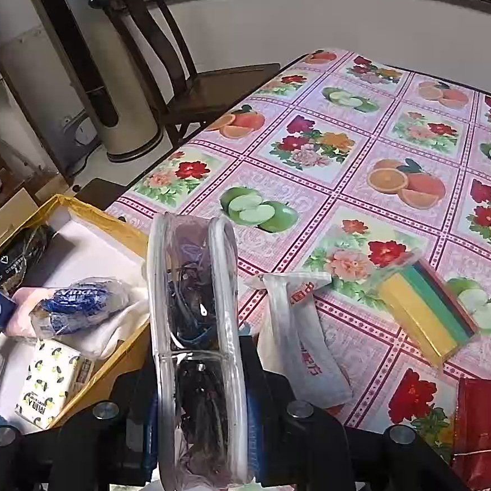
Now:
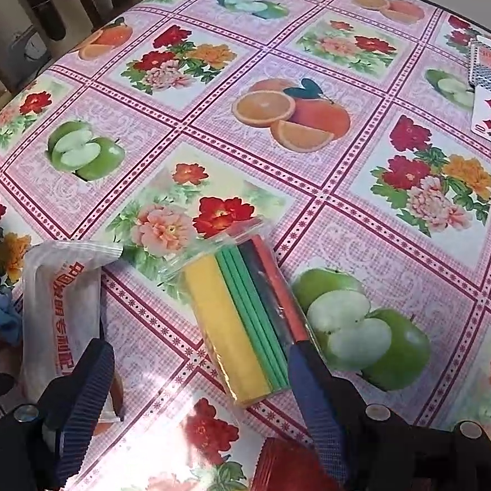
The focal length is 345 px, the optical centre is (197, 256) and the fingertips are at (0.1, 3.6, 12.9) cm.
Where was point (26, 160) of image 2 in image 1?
[202, 215]
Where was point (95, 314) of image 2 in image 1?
[318, 324]
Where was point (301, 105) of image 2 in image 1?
[411, 178]
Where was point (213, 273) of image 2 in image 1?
[404, 283]
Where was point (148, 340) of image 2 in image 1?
[360, 338]
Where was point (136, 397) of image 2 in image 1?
[360, 380]
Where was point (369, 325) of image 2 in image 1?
out of view
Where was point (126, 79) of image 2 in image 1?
[275, 157]
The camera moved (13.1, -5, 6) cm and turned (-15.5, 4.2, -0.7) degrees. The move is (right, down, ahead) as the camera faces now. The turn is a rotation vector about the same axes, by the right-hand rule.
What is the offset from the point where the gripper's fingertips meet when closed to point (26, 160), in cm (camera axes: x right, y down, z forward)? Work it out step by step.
Match in image 1: (202, 215)
Lens distortion: too large to triangulate
Depth ~ 26.9 cm
Right of the camera ~ -15.1 cm
Down from the camera ~ -8.5 cm
Offset = (right, down, depth) - fingertips = (-15.1, -8.5, 26.9) - (0.1, 3.6, 12.9) = (-15.2, -12.1, 14.0) cm
If I closed now, would that point be between the fingertips? no
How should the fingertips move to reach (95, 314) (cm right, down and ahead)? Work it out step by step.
Match in image 1: (318, 324)
Lens distortion: small
Corrected for the turn = (318, 324) rotated by (15.5, -4.2, 0.7) degrees = (288, 231)
Parallax in x = 288 - 95 = 193 px
Pixels from centre = 288 - 197 = 91 px
Depth = (focal length * move right - pixels from centre * move ahead) / parallax = (345 * 13.1 - 91 * 6) / 193 = (4519.5 - 546) / 193 = 3973.5 / 193 = 20.6 cm
Right of the camera ~ -6.3 cm
Down from the camera ~ 3.6 cm
Offset = (right, down, depth) - fingertips = (-6.3, 3.6, 20.6) - (0.1, 3.6, 12.9) = (-6.4, 0.0, 7.7) cm
If I closed now, would that point be between the fingertips? no
